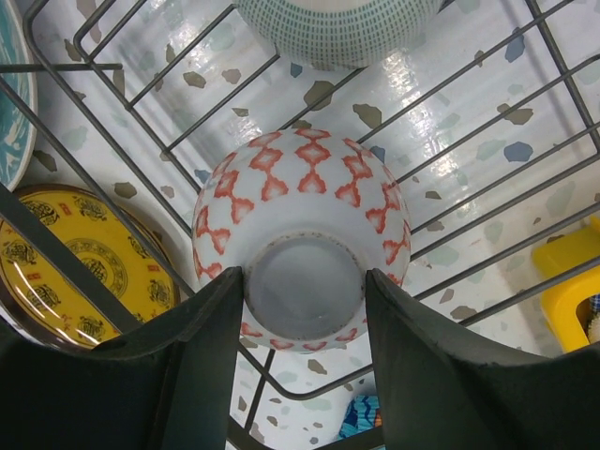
Q: Tell me if the patterned bowl located at (288, 203) would slide into a 180 millimetres opening without touching the sides. (yes/no)
A: yes
Q: Please determine how far apart the patterned bowl located at (288, 203) and the yellow bin located at (565, 304) are. Answer in mm. Reply in plain English.
A: As the crow flies, the patterned bowl located at (288, 203) to the yellow bin located at (565, 304) is 146 millimetres.
